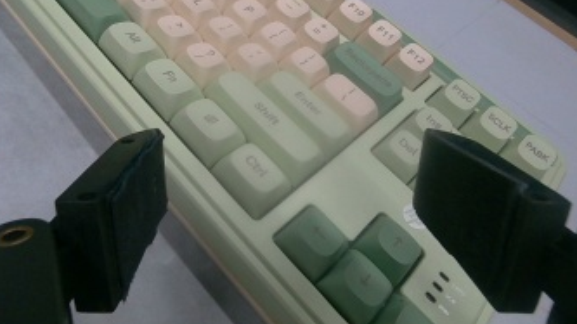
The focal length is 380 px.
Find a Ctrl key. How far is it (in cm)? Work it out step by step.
Position in the image: (246, 172)
Endpoints: (231, 155), (275, 204)
Size in pixels = sqrt((275 - 231)^2 + (204 - 155)^2) = 66 px
Actual size ≈ 2.2 cm
Depth = focal length * actual size / size in pixels = 380 * 2.2 / 66 = 12.7 cm
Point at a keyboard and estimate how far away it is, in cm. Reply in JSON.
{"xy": [213, 45], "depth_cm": 15.9}
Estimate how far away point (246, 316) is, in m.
0.125
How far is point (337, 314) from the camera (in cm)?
11.0
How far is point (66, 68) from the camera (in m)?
0.148
